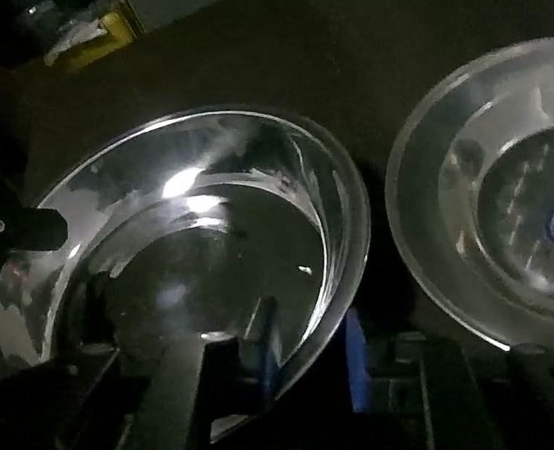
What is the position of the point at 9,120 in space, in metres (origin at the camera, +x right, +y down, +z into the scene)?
(-0.849, -0.314, 1.569)

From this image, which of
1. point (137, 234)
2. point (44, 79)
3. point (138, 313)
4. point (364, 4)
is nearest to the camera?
point (138, 313)

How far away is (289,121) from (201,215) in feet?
0.176

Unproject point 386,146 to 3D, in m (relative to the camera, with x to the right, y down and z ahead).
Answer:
(0.051, -0.037, 0.251)

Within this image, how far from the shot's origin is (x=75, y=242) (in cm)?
22.4

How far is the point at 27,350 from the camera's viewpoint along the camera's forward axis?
0.188 m

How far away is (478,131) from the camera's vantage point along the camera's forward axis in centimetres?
22.1

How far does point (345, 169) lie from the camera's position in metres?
0.184

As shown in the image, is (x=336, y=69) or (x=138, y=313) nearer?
(x=138, y=313)

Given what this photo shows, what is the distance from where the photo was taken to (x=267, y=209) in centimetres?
21.2

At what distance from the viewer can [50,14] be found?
1.398 metres

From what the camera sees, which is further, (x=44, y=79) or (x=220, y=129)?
(x=44, y=79)

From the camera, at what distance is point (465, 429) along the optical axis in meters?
0.066

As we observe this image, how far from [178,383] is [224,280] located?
121mm

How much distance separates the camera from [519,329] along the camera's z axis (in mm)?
160

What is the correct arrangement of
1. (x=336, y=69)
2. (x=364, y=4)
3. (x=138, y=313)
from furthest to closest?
(x=364, y=4) → (x=336, y=69) → (x=138, y=313)

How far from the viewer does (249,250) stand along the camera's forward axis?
0.205 metres

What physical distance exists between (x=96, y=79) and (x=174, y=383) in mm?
361

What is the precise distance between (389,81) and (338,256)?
0.467ft

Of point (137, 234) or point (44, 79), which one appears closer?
point (137, 234)

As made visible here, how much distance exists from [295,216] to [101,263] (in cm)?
8.5

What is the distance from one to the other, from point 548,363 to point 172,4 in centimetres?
107.1

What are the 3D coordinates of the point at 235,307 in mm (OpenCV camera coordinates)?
(-15, 29, 193)
